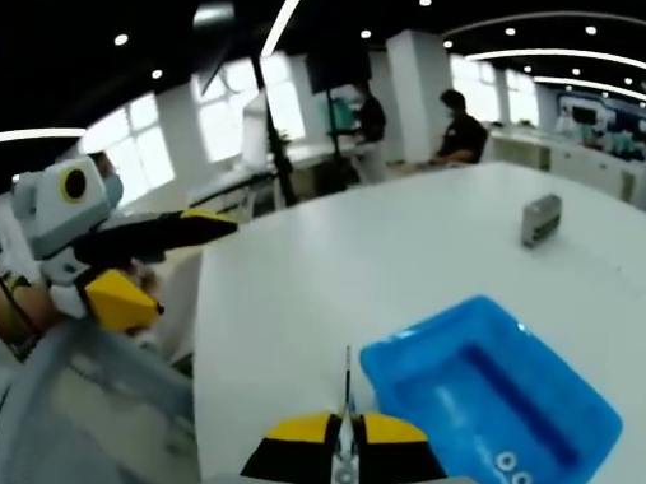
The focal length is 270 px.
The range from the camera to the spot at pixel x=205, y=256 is 56.6 centimeters.
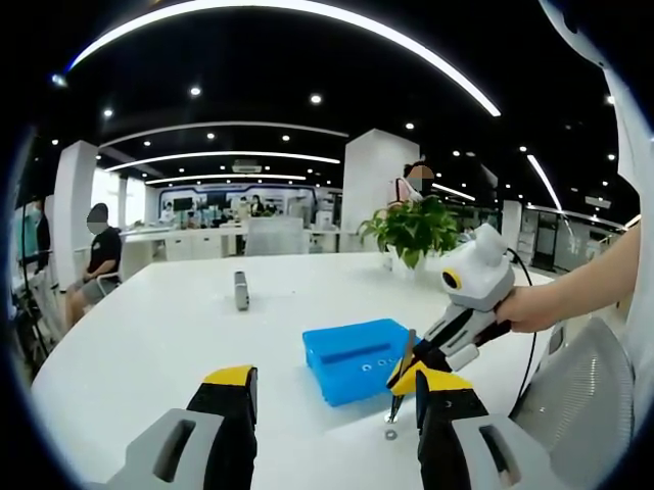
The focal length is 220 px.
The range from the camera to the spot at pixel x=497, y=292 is 16.9 centimeters.
